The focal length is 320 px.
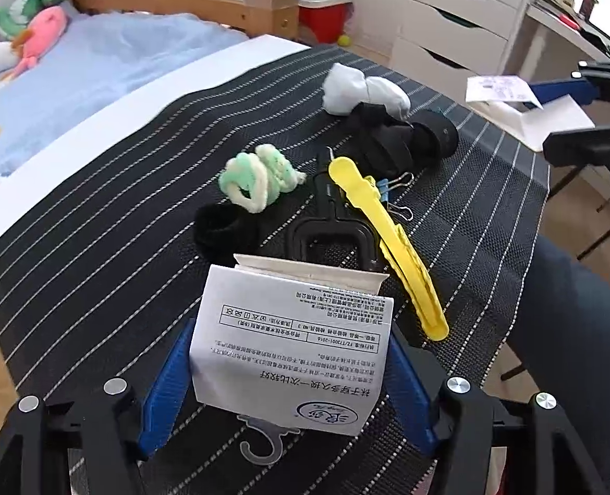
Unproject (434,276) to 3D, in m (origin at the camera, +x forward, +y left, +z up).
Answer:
(0.168, -0.072, -0.016)

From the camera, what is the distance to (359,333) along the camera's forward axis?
0.101m

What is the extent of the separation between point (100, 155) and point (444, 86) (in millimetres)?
982

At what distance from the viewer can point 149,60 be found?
37.8cm

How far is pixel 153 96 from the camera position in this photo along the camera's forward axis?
0.260 metres

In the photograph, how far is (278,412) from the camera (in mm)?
104

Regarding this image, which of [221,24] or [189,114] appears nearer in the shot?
[189,114]

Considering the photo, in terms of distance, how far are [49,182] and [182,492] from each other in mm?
240

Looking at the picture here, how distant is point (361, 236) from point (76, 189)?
0.204 metres

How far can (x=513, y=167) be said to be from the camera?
0.233 metres

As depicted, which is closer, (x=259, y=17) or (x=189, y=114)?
(x=189, y=114)

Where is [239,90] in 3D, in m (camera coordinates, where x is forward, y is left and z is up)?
(0.262, 0.058, 0.142)

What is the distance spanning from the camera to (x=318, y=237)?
16.8cm

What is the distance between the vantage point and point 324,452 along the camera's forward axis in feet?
0.389

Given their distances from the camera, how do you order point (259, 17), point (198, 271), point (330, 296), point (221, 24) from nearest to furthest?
1. point (330, 296)
2. point (198, 271)
3. point (259, 17)
4. point (221, 24)

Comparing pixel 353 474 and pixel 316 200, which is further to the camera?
pixel 316 200

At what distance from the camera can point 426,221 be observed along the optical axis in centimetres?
19.1

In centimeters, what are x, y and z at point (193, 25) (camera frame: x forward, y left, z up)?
(41.0, 17.7, 36.4)

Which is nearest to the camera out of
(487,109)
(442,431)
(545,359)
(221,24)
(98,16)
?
(442,431)

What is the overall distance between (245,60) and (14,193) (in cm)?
27.0

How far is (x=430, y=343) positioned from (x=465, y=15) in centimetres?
93.6

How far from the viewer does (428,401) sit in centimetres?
7.2

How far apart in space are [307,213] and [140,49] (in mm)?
536
